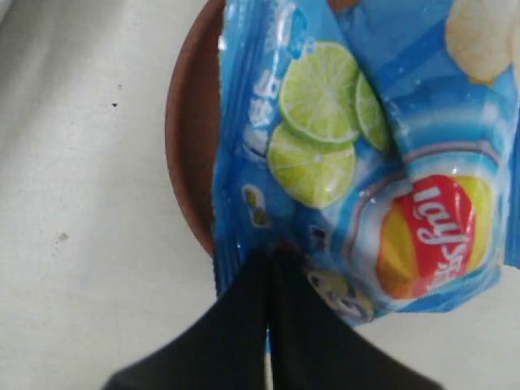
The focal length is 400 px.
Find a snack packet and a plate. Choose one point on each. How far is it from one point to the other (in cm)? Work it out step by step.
Snack packet: at (325, 122), depth ≈ 9.9 cm
Plate: at (191, 146), depth ≈ 14.6 cm
Offset in the image plane ≈ 4.1 cm
Depth offset = 14.6 - 9.9 = 4.7 cm
Straight-line distance = √(offset in the image plane² + depth offset²) = √(4.1² + 4.7²) = 6.2 cm
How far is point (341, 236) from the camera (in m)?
0.10
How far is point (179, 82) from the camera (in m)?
0.13
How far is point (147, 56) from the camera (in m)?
0.14
